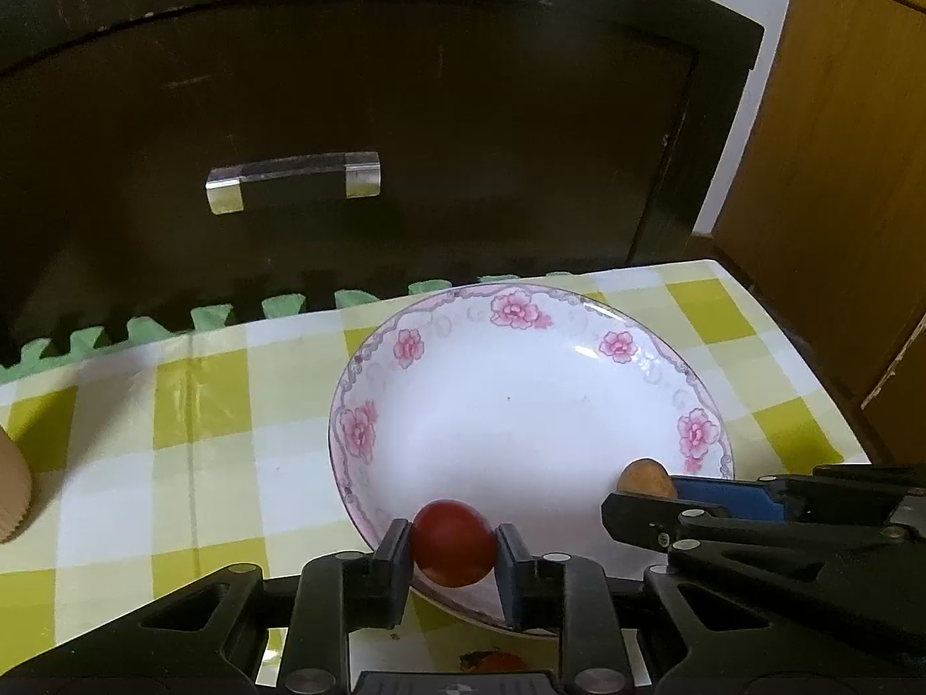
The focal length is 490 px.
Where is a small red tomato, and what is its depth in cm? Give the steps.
Location: (453, 546)
Edges: (453, 500), (453, 587)
Apparent size = 587 - 500 = 87 px
True size ≈ 2.6 cm
Distance from the camera = focal length × true size / apparent size = 490 × 2.6 / 87 = 14.6 cm
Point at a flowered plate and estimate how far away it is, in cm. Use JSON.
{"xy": [512, 400], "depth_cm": 24.8}
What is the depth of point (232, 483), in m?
0.210
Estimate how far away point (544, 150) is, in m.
0.252
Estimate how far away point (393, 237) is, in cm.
27.6
